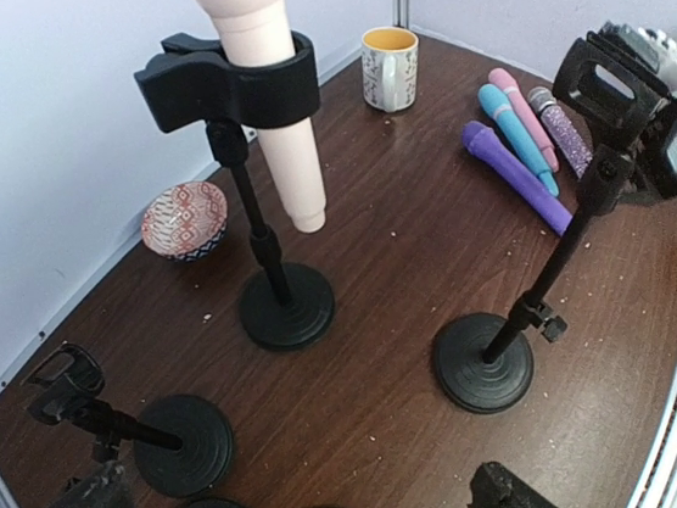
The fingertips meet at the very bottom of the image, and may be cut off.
### Is the gripper currently to the right of the cream microphone at pixel (242, 4), so that it must move left? (yes/no)
Yes.

### Please tell me the depth of the cream microphone at pixel (242, 4) as seen from the camera. A rough figure will do.
~15 cm.

